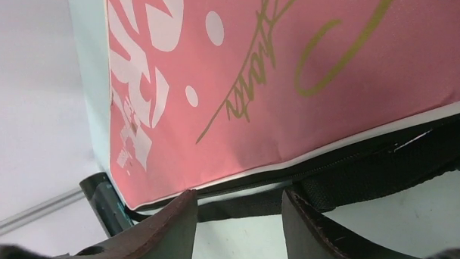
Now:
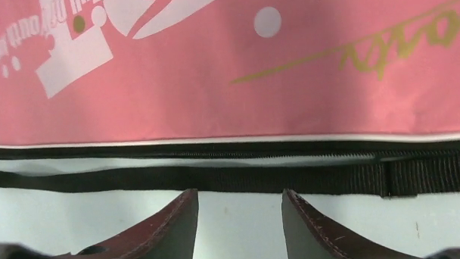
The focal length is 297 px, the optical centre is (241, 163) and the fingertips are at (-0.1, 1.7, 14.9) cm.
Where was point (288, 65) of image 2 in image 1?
[211, 122]
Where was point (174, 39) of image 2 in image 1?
[166, 122]
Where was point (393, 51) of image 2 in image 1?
[245, 95]
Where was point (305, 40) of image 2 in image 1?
[210, 102]
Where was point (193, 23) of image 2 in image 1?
[168, 109]
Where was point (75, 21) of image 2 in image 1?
[132, 126]
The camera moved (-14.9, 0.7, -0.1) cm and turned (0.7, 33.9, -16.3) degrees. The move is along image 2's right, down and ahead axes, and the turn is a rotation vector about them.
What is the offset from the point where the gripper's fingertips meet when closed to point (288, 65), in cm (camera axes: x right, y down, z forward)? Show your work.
Same point in image 1: (211, 122)
Lens distortion: small
Without the rotation = (211, 122) rotated by (-0.7, -33.9, 16.3) degrees = (17, 77)
Parallax in x = 17 - 288 = -271 px
Pixels from centre = 17 - 241 = -224 px
Depth = (focal length * move right - pixels from centre * move ahead) / parallax = (297 * (-14.9) - (-224) * (-0.1)) / (-271) = (-4425.3 - 22.4) / (-271) = -4447.7 / (-271) = 16.4 cm
Right of the camera = (x - centre x) * depth / focal length = (288 - 241) * 16.4 / 297 = 2.6 cm
Down from the camera = (y - centre y) * depth / focal length = (65 - 163) * 16.4 / 297 = -5.4 cm
From the fingertips = (right, down, depth) - fingertips = (2.6, -5.4, 16.4) - (-0.1, 1.7, 14.9) = (2.7, -7.1, 1.5) cm
Between the fingers? no
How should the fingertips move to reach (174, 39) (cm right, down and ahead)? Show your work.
Same point in image 1: (166, 122)
Lens distortion: small
Without the rotation = (166, 122) rotated by (-0.7, -33.9, 16.3) degrees = (-60, 49)
Parallax in x = -60 - 174 = -234 px
Pixels from centre = -60 - 241 = -301 px
Depth = (focal length * move right - pixels from centre * move ahead) / parallax = (297 * (-14.9) - (-301) * (-0.1)) / (-234) = (-4425.3 - 30.1) / (-234) = -4455.4 / (-234) = 19.0 cm
Right of the camera ≈ -4.4 cm
Down from the camera ≈ -8.1 cm
From the fingertips = (right, down, depth) - fingertips = (-4.4, -8.1, 19.0) - (-0.1, 1.7, 14.9) = (-4.3, -9.8, 4.1) cm
Between the fingers? no
